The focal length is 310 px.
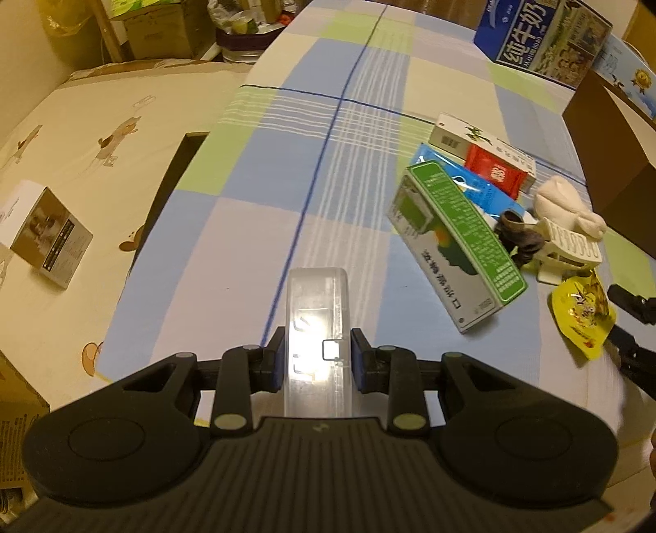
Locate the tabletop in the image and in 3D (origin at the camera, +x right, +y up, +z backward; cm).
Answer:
(255,172), at (-5.8, 7.8, -26.2)

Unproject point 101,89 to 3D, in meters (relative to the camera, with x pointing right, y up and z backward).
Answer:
(-0.816, 0.637, -0.787)

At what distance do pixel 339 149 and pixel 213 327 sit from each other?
0.197 meters

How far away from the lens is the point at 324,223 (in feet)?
0.793

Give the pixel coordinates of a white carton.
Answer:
(463, 137)

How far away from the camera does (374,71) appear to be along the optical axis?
1.159ft

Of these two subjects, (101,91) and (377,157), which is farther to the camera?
(101,91)

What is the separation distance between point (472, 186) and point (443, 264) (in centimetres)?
10.9

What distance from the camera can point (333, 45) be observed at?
1.256 ft

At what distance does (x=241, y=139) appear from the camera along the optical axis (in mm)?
281

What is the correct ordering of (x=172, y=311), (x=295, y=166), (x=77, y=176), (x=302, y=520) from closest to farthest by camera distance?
1. (x=302, y=520)
2. (x=172, y=311)
3. (x=295, y=166)
4. (x=77, y=176)

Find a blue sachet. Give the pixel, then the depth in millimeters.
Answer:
(475, 185), 255 millimeters

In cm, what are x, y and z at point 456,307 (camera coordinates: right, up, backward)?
(9.4, -3.3, -19.6)

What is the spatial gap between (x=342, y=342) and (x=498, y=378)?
0.070 meters

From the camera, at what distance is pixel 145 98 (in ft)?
2.425

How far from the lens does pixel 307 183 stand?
259mm

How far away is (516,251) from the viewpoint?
8.39 inches

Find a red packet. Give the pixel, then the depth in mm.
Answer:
[497, 169], 256 mm

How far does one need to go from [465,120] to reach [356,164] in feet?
0.585

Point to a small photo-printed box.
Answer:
(47,233)

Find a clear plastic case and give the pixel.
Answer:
(315, 320)

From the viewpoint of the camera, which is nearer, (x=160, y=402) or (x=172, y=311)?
(x=160, y=402)

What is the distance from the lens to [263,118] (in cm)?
29.7
